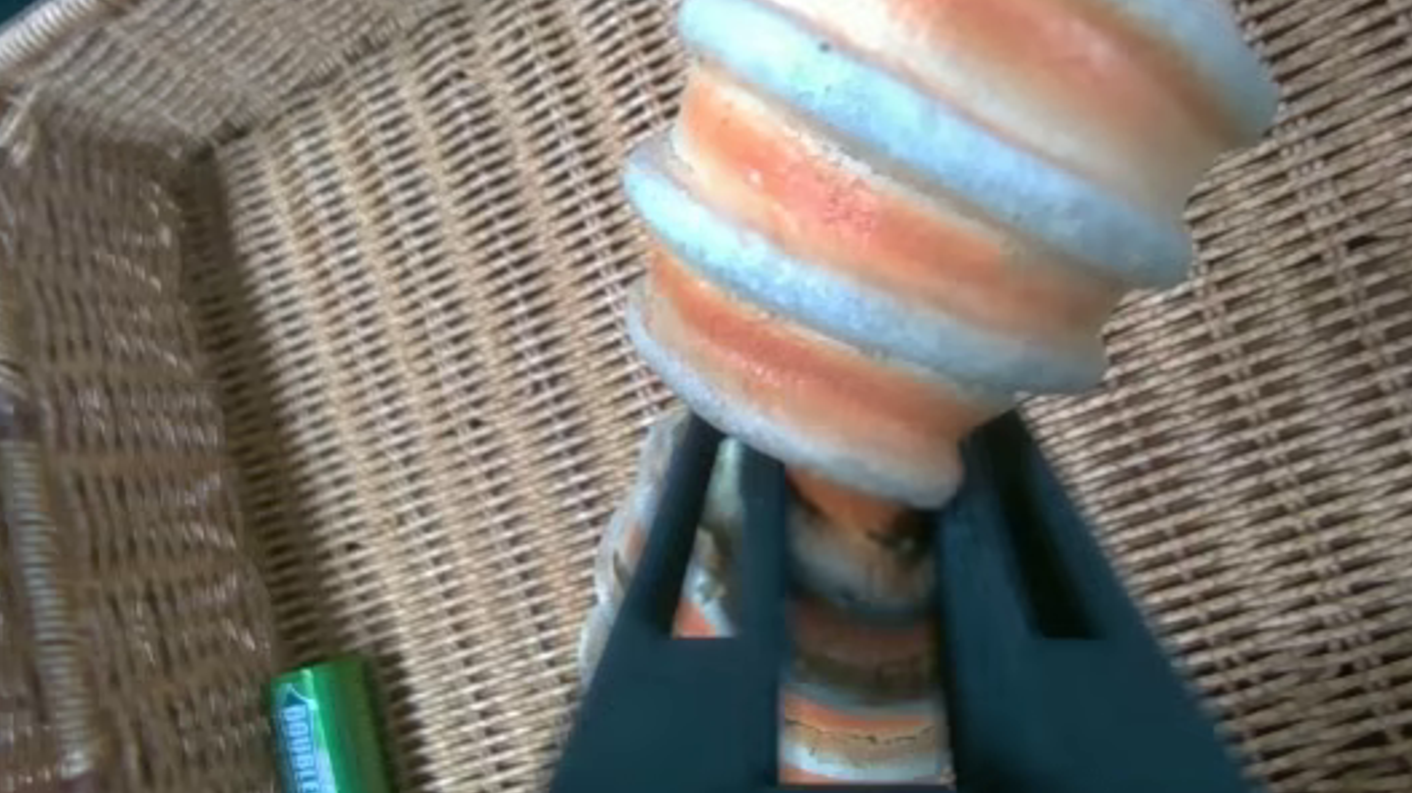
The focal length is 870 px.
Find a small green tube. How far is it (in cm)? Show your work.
Location: (330, 748)
Endpoints: (278, 773), (383, 753)
Size in the image = √((383 - 278)² + (773 - 753)²) = 107 px
True size ≈ 2.9 cm
Distance = focal length × true size / size in the image = 870 × 2.9 / 107 = 23.6 cm
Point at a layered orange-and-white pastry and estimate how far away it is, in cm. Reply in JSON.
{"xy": [933, 207], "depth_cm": 7.6}
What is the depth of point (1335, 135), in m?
0.199
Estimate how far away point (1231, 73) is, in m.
0.079
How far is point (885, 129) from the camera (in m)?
0.074
